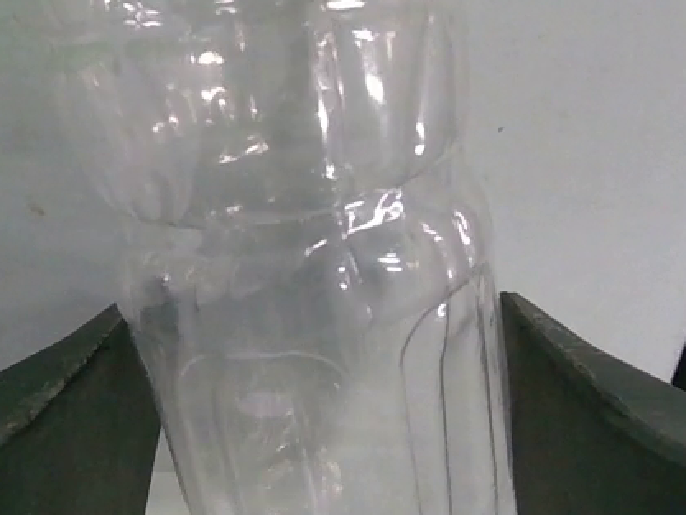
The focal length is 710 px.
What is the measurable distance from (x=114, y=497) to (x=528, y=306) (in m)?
0.078

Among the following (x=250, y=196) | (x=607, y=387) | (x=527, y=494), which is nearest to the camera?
(x=607, y=387)

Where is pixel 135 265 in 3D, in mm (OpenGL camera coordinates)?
(-47, -2, -160)

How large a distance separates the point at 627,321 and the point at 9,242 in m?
0.147

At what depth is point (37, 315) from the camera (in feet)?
0.542

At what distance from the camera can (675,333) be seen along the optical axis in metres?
0.178

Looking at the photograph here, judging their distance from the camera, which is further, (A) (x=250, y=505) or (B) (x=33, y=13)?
(A) (x=250, y=505)

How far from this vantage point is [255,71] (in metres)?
0.141

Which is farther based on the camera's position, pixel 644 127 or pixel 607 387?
pixel 644 127

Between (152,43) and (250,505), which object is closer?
(152,43)

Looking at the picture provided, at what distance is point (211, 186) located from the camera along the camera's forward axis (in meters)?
0.150

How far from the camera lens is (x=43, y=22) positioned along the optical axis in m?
0.138

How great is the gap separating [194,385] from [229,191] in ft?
0.148

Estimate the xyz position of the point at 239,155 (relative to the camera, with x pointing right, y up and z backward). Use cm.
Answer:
(-2.2, 2.1, -14.7)

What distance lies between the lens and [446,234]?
15.7cm

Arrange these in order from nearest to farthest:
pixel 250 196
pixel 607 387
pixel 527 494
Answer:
pixel 607 387, pixel 527 494, pixel 250 196

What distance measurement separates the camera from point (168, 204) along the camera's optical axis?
0.152 m

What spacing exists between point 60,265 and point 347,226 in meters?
0.066

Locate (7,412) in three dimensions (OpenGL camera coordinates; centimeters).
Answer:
(-4.0, -1.8, -8.5)

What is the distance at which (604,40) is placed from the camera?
0.147 m

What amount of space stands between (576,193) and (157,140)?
94mm

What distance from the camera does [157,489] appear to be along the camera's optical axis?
7.40 inches

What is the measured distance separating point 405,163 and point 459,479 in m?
0.079
